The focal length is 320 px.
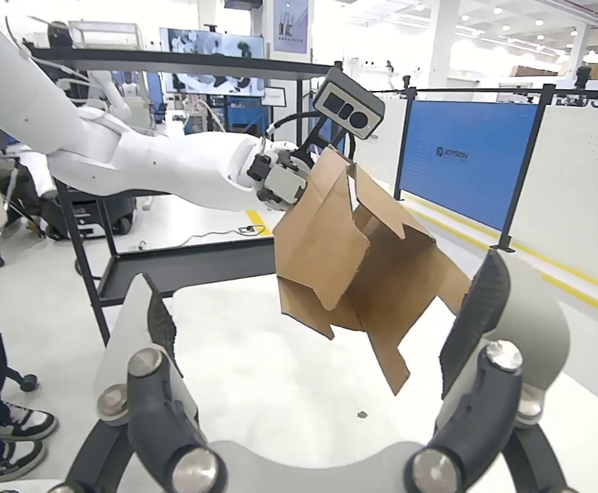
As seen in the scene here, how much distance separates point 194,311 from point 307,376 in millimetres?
261

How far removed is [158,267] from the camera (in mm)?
1138

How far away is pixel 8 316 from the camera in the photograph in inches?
55.26

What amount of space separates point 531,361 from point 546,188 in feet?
7.507

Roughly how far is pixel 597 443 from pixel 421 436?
0.230 meters

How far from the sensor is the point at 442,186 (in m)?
2.671

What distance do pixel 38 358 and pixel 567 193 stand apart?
2612 mm

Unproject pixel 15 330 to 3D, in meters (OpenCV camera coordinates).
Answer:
(-1.108, 0.332, 1.326)

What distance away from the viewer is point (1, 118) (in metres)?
0.391

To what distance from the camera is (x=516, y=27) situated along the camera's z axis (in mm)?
5205

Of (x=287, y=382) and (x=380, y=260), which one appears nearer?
(x=380, y=260)

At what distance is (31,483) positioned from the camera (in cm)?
56.5

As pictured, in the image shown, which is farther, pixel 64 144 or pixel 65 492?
pixel 64 144

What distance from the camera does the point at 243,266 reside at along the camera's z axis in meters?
1.147

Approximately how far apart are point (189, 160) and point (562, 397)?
0.636 m

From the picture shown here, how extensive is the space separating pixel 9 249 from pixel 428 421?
2376 mm

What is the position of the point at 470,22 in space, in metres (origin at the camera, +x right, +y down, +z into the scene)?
(3.114, -4.099, 5.374)

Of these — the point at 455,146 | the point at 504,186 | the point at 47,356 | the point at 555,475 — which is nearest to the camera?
the point at 555,475

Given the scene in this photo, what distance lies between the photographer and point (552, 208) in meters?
1.794

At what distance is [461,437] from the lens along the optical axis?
0.062m

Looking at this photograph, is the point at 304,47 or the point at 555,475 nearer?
the point at 555,475

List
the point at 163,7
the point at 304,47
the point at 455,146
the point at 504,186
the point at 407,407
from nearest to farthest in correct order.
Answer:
the point at 407,407 < the point at 504,186 < the point at 455,146 < the point at 304,47 < the point at 163,7

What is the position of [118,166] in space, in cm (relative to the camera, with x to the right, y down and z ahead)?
(-25.4, -11.0, 47.1)
